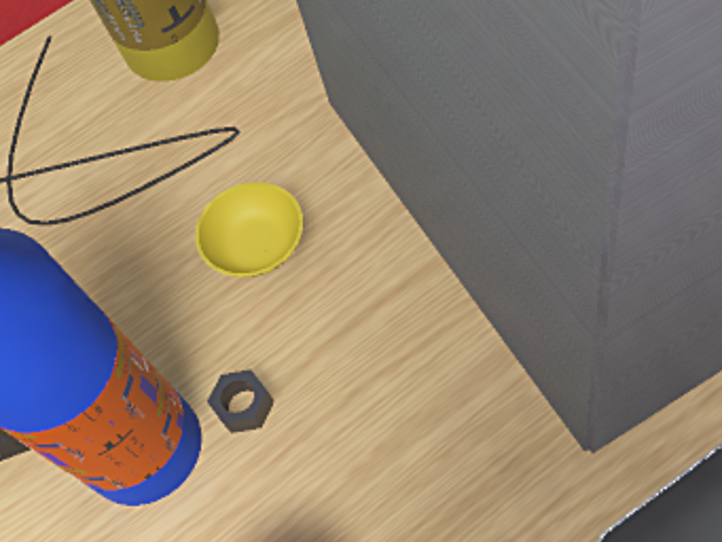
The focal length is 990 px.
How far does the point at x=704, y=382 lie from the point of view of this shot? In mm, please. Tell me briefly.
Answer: 672 mm, roughly.
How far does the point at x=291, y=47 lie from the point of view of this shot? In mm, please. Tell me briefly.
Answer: 886 mm, roughly.
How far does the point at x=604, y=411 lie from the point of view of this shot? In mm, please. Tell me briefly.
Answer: 599 mm, roughly.
